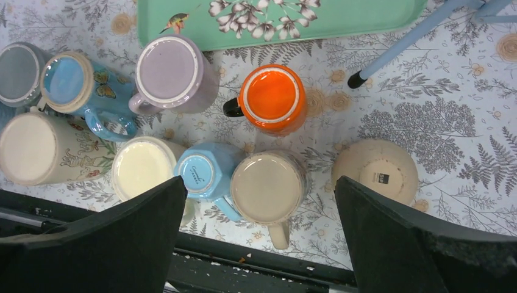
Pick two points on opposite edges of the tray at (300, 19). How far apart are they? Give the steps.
Actual size ≈ 42.4 cm
Edge pixels: (138, 25), (406, 25)
Size in pixels = 406 − 138 = 268 px
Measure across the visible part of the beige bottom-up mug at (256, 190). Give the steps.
Actual size ≈ 7.3 cm
Edge pixels: (231, 182), (299, 205)
Size in pixels = √((299 − 231)² + (205 − 182)²) = 72 px
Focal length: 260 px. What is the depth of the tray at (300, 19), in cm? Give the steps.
Distance = focal length × actual size ÷ size in pixels = 260 × 42.4 ÷ 268 = 41.1 cm
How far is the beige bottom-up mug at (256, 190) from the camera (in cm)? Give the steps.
Distance = focal length × actual size ÷ size in pixels = 260 × 7.3 ÷ 72 = 26.4 cm
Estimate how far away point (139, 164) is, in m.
0.356
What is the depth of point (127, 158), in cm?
35.9
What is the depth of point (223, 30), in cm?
42.8
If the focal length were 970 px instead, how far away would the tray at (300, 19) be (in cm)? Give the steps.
Distance = focal length × actual size ÷ size in pixels = 970 × 42.4 ÷ 268 = 153.5 cm
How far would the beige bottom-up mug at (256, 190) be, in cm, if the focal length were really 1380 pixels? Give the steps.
Distance = focal length × actual size ÷ size in pixels = 1380 × 7.3 ÷ 72 = 139.9 cm
